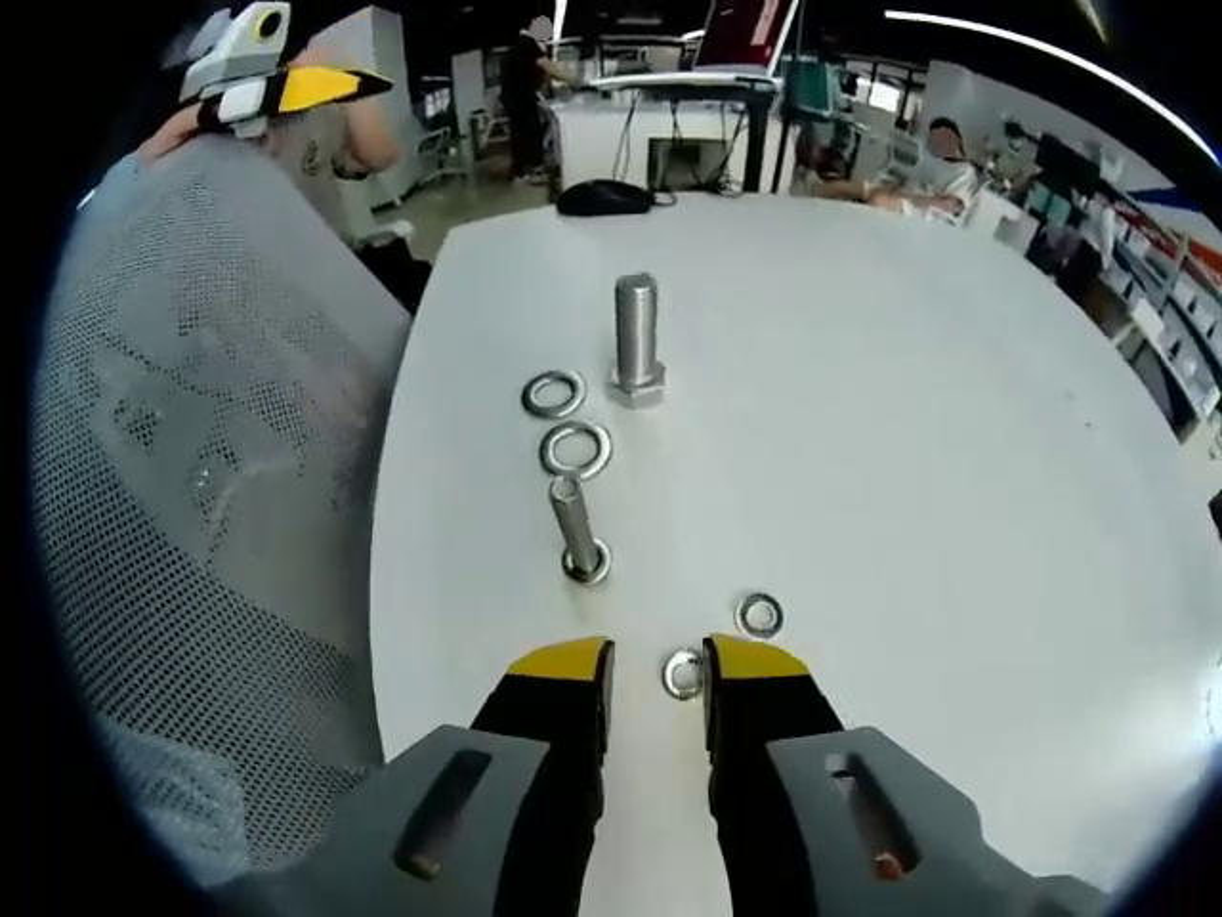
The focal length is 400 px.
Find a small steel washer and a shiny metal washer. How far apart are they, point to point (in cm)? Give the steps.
Small steel washer: pixel (558, 377), depth ≈ 22.6 cm
Shiny metal washer: pixel (569, 428), depth ≈ 20.3 cm
Gap across the image ≈ 3.4 cm
Depth gap = 22.6 − 20.3 = 2.3 cm
Total distance = √(gap across the image² + depth gap²) = √(3.4² + 2.3²) = 4.1 cm
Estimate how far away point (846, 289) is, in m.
0.306
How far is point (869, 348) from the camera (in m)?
0.254
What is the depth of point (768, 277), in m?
0.307
